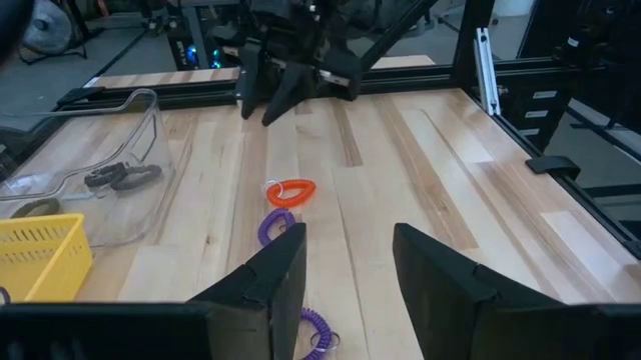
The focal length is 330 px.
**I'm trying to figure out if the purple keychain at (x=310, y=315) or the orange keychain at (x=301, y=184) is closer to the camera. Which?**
I'd say the purple keychain.

